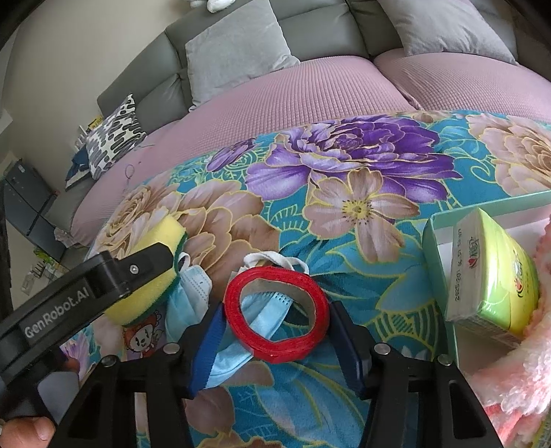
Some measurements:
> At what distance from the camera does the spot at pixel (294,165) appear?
about 0.222 m
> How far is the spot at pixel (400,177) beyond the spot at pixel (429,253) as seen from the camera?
about 0.056 m
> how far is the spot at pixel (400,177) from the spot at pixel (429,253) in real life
about 0.079 m
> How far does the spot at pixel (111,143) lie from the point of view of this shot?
about 0.853 m
